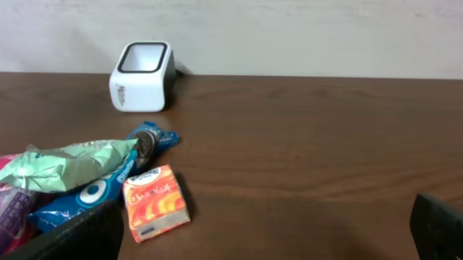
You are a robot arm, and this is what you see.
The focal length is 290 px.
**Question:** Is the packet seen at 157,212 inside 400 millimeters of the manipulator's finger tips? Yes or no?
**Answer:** yes

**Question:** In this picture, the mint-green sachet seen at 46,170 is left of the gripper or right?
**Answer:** left

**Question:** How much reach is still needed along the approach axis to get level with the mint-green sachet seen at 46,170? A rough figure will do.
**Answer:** around 13 centimeters

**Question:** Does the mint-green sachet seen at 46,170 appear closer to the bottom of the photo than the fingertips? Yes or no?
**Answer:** no

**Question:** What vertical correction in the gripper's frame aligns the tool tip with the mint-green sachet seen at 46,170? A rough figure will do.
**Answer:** down by 7 centimeters

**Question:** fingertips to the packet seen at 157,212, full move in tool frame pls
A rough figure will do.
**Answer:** left by 10 centimeters, then down by 12 centimeters, then forward by 13 centimeters

